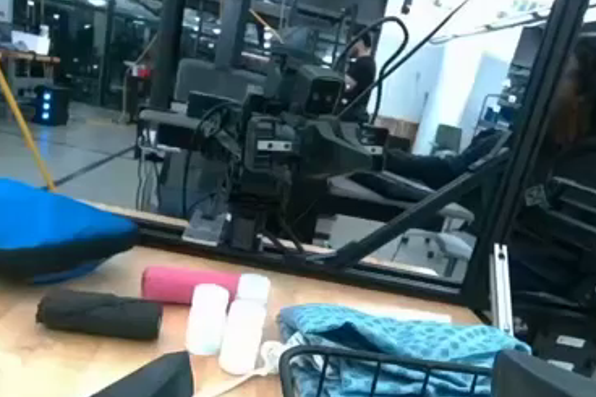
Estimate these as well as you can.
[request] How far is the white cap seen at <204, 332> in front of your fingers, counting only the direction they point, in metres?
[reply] About 0.335 metres.
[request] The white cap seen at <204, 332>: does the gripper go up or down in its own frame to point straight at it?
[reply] Down.
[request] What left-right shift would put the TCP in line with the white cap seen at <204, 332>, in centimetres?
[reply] Left: 9.6 centimetres.
